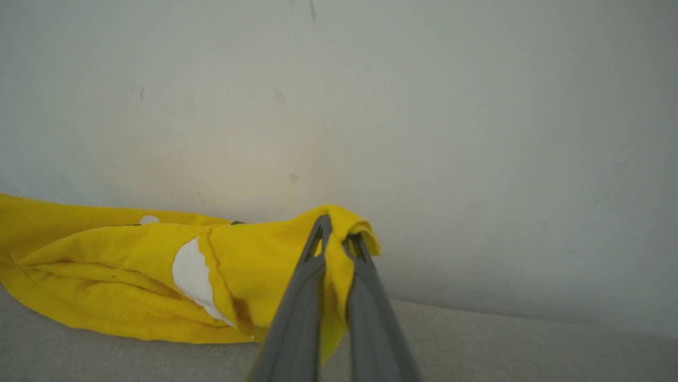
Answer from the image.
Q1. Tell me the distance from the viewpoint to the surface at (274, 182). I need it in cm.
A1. Depth: 28.2cm.

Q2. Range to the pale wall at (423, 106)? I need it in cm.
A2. The pale wall at (423, 106) sits about 21.1cm away.

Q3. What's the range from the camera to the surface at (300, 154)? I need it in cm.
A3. Approximately 25.5cm.

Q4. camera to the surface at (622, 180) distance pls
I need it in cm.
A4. Roughly 21.6cm.

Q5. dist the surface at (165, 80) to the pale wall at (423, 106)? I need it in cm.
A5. Around 23.1cm, point to point.

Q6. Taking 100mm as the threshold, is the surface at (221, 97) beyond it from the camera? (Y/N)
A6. Y

